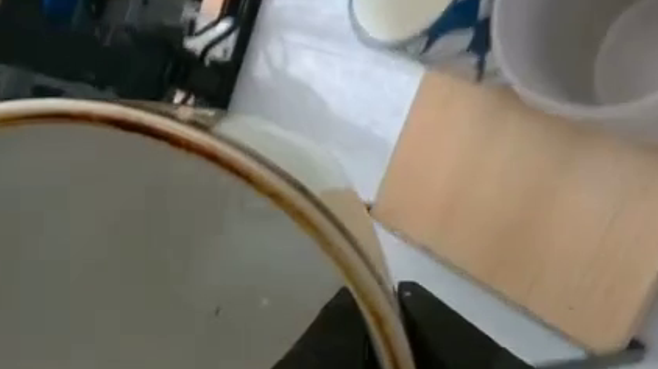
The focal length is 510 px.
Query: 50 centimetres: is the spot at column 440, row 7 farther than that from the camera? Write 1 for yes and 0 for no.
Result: 0
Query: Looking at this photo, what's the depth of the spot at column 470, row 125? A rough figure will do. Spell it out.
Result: thirty-four centimetres
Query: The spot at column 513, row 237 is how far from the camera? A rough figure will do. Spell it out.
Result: thirty centimetres
